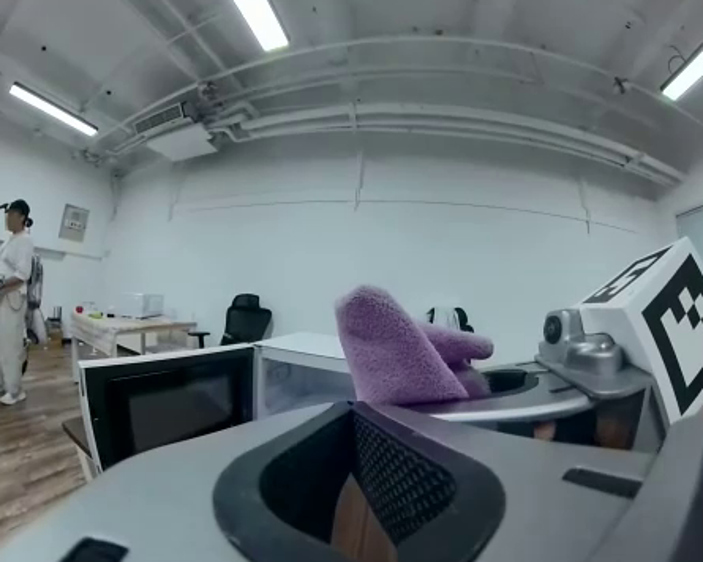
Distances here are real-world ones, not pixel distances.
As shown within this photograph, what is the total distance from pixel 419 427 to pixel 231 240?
292.7 centimetres

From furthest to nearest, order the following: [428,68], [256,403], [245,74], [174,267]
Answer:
[174,267] > [245,74] > [428,68] > [256,403]

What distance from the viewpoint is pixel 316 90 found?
7.347 ft

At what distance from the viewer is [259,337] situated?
2.23 meters

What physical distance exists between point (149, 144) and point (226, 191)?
4.312 ft

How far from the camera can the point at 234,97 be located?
2166 mm

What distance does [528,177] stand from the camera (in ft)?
6.98

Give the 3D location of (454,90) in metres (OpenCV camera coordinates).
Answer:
(1.064, -1.975, 1.995)

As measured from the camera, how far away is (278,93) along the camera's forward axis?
2144 millimetres

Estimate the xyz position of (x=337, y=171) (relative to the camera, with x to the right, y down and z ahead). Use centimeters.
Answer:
(-15.3, -120.2, 247.7)

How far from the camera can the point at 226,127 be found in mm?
2200

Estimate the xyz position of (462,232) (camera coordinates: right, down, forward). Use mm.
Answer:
(1072, -471, 2185)

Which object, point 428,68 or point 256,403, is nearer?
point 256,403

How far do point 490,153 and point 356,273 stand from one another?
1968mm

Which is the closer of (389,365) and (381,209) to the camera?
(389,365)

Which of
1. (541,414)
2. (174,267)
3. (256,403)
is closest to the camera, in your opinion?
(541,414)

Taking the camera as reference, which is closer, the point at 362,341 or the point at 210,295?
the point at 362,341

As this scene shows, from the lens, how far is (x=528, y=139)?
1808 millimetres

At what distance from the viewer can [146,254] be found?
9.219ft

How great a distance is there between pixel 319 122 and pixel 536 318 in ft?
9.23

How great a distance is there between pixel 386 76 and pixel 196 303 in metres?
3.23

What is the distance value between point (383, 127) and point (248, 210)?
172.0cm

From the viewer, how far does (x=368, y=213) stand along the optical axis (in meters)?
2.36
